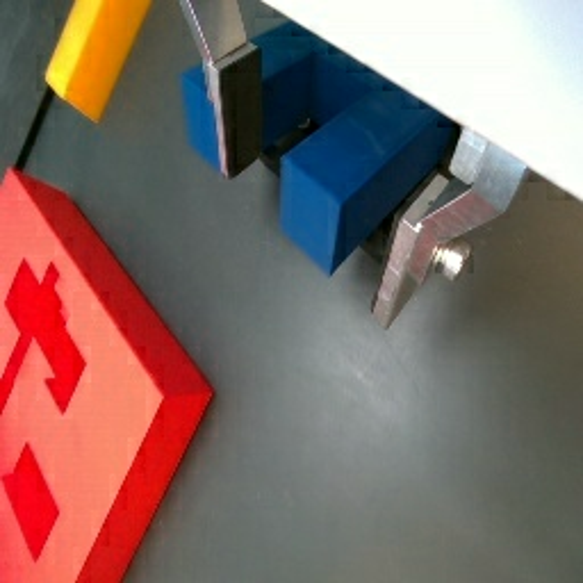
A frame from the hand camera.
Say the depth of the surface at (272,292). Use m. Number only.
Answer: 0.244
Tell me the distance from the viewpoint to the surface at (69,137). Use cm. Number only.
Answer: 36.1
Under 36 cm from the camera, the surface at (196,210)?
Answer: Yes
